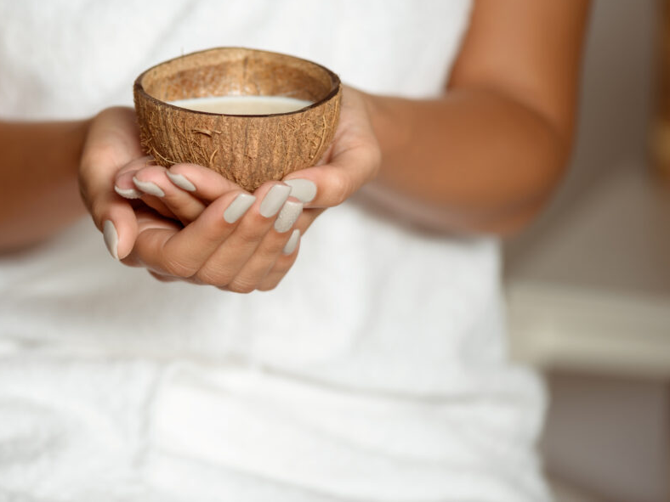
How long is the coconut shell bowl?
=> around 0.112 meters
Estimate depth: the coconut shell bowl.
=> 0.756 meters from the camera.
